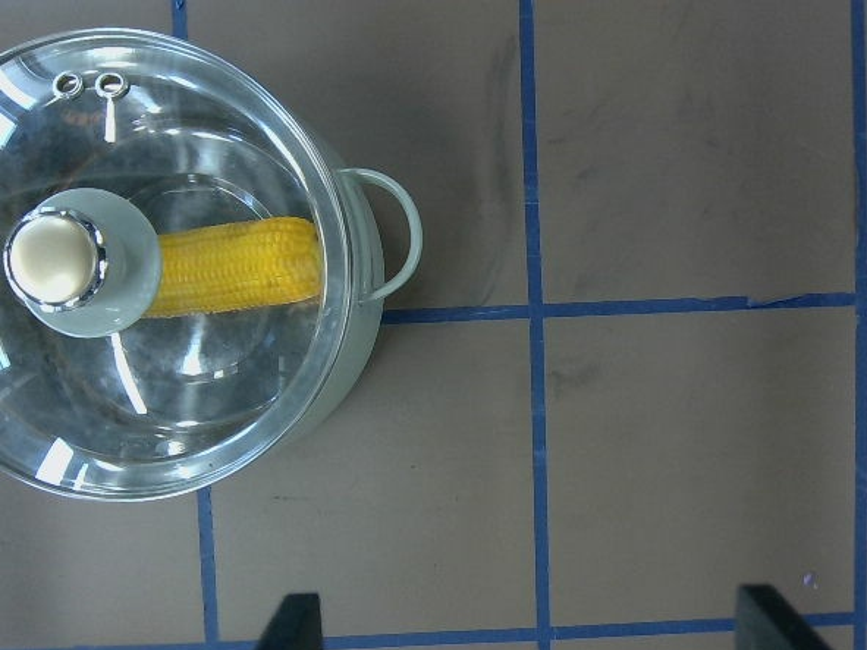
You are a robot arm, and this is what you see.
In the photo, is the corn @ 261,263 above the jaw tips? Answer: Yes.
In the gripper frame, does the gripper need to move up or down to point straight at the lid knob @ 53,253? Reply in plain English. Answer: In gripper coordinates, pointing straight at the lid knob @ 53,253 requires the gripper to move up.
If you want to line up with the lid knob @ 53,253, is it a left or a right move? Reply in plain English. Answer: Aligning the TCP with the lid knob @ 53,253 requires a shift to the left.
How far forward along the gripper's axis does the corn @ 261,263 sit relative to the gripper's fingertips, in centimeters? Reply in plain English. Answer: The remaining forward travel before the fingers are even with the corn @ 261,263 is 23.6 cm.
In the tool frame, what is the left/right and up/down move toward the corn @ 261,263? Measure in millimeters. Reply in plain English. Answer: The in-plane displacement from the gripper axis to the corn @ 261,263 amounts to 133 mm to the left and 88 mm up.
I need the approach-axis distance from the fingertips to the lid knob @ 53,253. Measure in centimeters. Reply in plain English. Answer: Only counting the approach direction, the lid knob @ 53,253 is forward of the fingertip plane by 13.7 cm.
